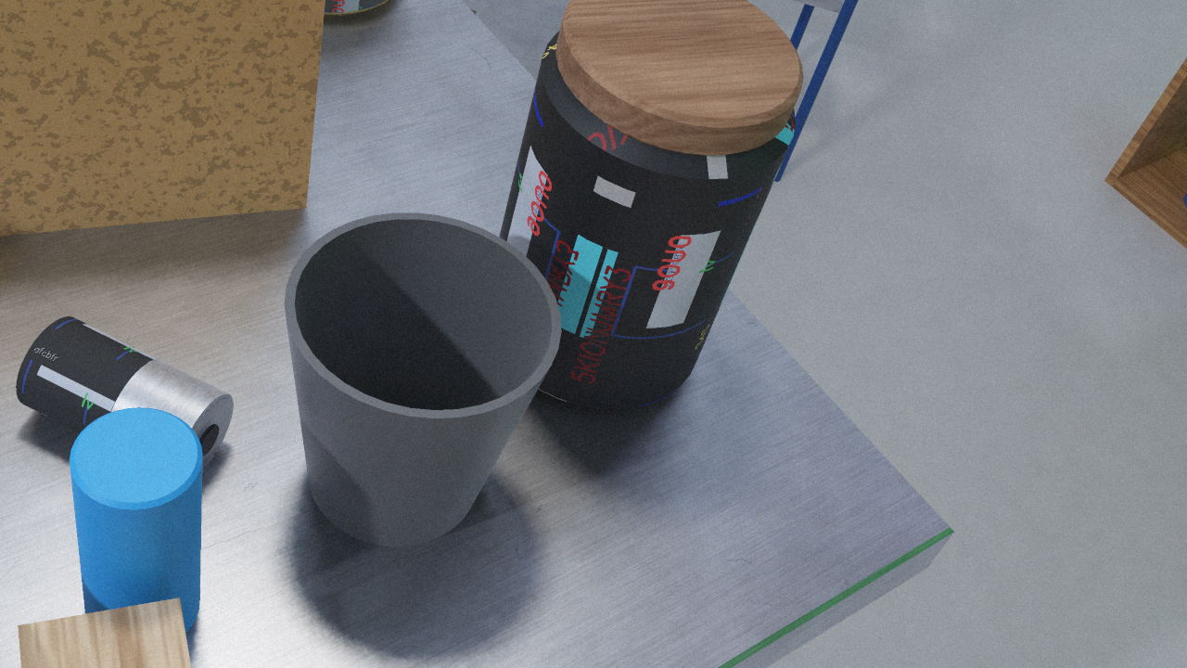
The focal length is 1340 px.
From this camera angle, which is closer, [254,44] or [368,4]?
[254,44]

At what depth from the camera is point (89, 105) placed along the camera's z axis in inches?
18.56

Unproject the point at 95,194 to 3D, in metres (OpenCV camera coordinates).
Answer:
(-0.187, -0.052, 0.502)

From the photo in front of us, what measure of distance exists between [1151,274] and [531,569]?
167.2 centimetres

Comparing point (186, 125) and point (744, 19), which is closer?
point (744, 19)

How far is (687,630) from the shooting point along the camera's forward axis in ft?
1.489

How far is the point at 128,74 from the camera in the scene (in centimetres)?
46.8

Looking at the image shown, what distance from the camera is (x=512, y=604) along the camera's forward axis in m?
0.445

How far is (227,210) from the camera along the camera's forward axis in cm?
53.2

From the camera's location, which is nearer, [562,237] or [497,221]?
[562,237]

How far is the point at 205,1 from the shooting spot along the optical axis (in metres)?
0.457

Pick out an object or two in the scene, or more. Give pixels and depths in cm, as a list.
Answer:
- cylinder [138, 510]: 34.9 cm
- jar [647, 182]: 42.1 cm

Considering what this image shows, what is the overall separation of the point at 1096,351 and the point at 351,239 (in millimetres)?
1536

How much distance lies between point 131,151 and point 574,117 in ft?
0.586

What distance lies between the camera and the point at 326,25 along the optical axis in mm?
630

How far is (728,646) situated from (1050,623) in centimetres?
111.4

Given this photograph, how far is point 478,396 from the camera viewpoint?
0.465 metres

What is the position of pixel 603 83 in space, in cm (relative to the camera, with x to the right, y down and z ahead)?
(0.3, -7.7, 41.0)
